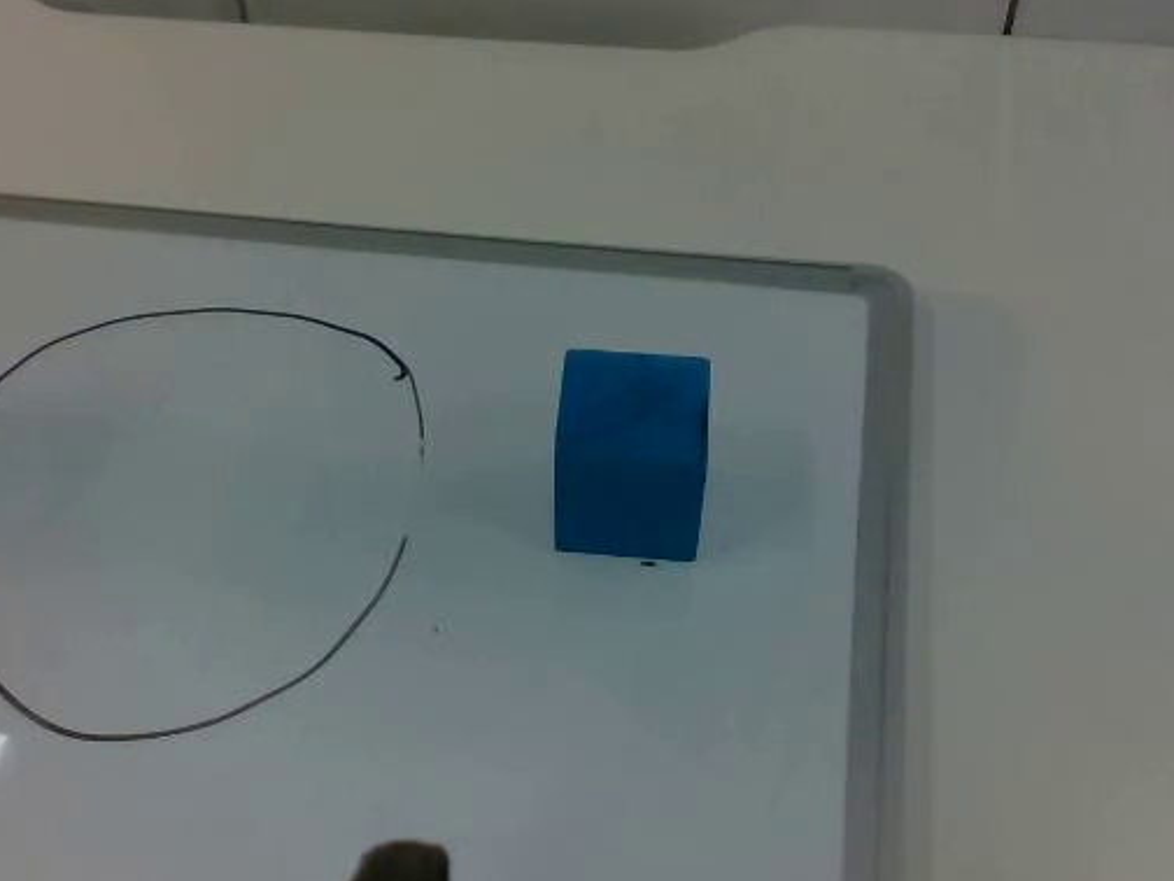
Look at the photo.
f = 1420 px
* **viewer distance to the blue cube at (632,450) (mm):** 444
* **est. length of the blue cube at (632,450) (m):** 0.068
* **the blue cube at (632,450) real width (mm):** 47
